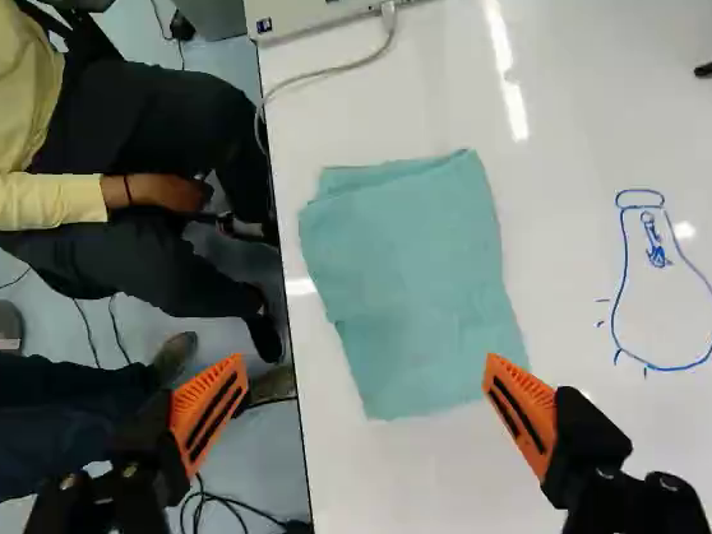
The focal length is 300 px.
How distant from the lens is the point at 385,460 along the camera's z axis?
10.44 inches

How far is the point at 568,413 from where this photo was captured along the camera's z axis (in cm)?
11.4

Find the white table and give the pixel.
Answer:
(425, 525)

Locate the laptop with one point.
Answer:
[311, 4]

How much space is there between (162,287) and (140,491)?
1.914 feet

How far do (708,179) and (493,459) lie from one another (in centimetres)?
32.9

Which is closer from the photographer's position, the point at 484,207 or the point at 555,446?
the point at 555,446

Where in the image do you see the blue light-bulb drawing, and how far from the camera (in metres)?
(623, 301), 0.268 metres

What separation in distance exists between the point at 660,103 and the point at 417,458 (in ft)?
1.359

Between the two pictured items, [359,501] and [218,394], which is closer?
[218,394]

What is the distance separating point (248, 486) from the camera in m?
1.012

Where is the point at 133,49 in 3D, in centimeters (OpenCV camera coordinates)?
(-102.5, -100.2, 148.3)

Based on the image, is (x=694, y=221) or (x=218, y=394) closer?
(x=218, y=394)

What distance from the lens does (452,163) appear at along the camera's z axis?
0.303m

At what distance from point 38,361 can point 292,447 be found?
74.3cm

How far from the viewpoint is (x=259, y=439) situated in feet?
3.401

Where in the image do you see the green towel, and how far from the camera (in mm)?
(419, 296), 282 mm

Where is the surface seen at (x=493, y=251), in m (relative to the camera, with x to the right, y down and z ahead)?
(0.127, -0.014, 0.283)

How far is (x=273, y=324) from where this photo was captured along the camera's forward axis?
1.065m

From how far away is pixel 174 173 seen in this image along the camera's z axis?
663 millimetres

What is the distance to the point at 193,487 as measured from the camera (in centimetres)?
104.4
